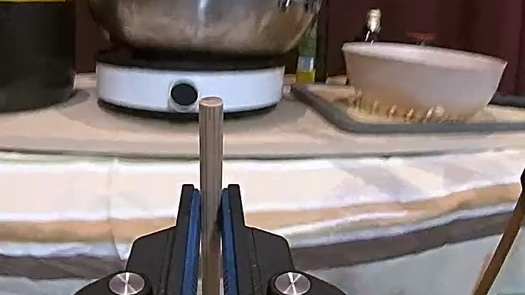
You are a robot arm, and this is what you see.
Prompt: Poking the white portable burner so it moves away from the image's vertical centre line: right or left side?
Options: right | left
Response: right

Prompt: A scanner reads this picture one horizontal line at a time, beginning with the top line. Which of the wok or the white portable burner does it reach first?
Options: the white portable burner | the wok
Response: the wok

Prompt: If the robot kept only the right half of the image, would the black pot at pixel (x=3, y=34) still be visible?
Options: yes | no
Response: no

